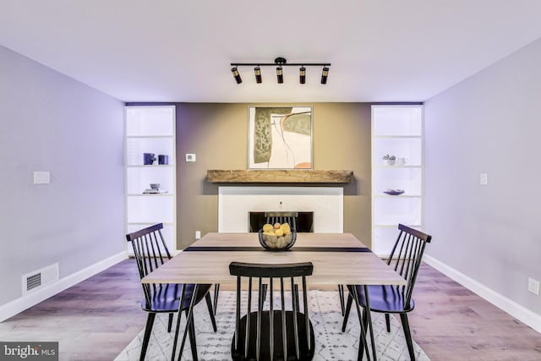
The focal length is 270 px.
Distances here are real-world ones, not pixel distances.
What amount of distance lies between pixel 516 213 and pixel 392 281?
1.85 meters

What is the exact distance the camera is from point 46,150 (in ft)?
8.86

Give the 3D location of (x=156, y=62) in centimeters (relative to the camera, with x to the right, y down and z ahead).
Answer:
(-111, -115, 260)

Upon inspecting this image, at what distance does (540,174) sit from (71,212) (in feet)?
14.9

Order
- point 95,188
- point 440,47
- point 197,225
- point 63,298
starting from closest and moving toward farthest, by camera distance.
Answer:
point 440,47, point 63,298, point 95,188, point 197,225

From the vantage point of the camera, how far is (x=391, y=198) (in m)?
4.09

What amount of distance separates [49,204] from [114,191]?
1.08 m

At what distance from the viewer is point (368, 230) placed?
3963mm

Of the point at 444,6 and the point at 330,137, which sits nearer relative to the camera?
the point at 444,6

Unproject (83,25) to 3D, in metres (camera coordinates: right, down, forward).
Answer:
(-1.38, -1.14, 1.95)

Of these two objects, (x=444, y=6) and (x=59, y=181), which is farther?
(x=59, y=181)

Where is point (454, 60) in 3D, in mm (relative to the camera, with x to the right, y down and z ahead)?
(1751, -1143, 2529)

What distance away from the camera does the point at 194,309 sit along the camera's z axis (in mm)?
2422

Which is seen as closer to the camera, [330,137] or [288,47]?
[288,47]

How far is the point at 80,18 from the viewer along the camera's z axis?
186 centimetres

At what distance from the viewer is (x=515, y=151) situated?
238 centimetres

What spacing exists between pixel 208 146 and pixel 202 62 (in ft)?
5.23

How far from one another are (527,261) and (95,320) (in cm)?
371

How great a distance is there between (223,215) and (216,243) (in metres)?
1.87

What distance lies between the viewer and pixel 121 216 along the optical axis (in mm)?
3945

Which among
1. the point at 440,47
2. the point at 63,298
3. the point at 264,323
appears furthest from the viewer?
the point at 63,298

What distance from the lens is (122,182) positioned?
397 cm

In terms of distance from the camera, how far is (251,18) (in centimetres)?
187
